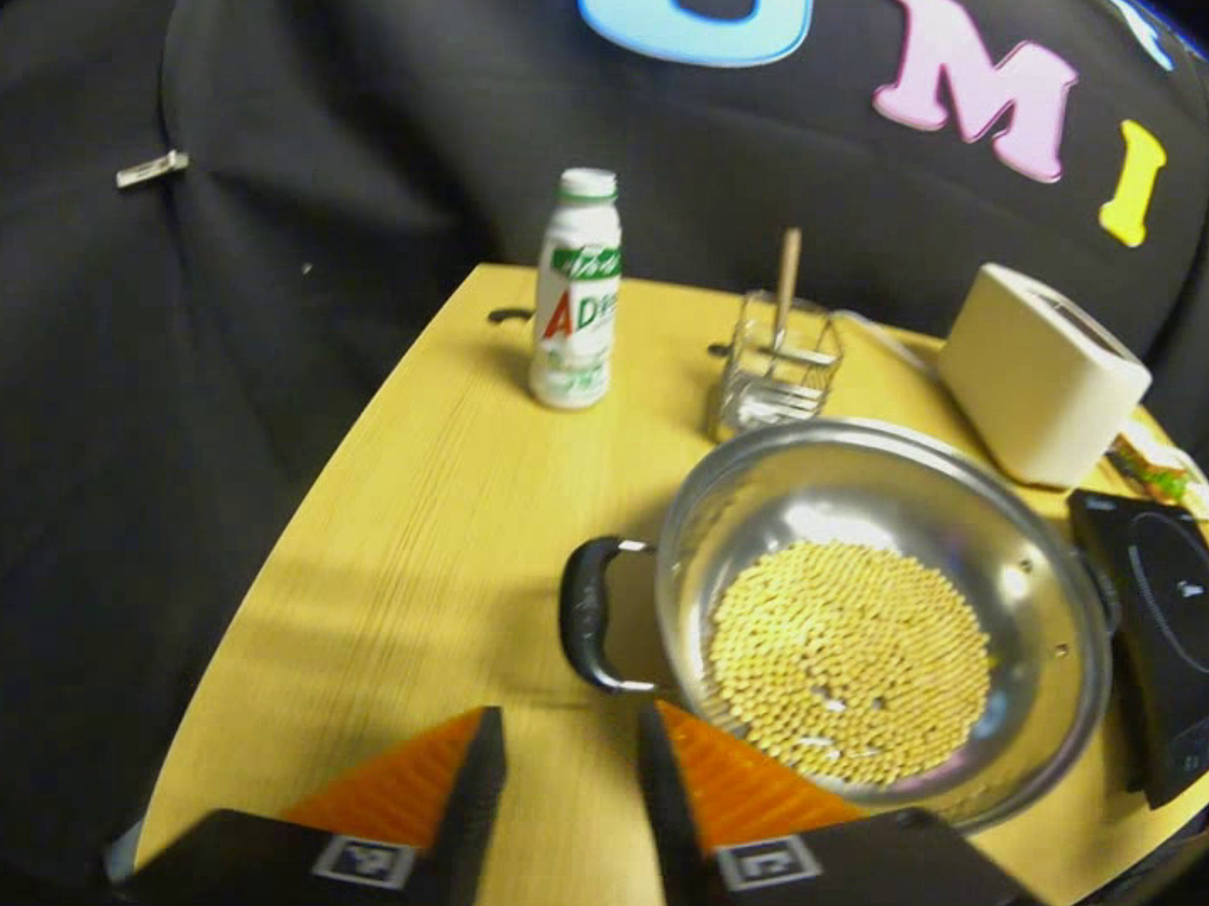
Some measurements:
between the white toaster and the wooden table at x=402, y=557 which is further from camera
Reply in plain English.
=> The more distant is the white toaster.
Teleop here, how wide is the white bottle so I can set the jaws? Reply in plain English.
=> I'd estimate 5.5 centimeters.
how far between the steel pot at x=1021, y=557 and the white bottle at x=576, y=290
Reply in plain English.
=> I get 36.3 centimeters.
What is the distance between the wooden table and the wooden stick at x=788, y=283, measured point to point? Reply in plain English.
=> Looks like 37.5 centimeters.
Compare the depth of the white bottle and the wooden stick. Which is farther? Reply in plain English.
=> It's the wooden stick.
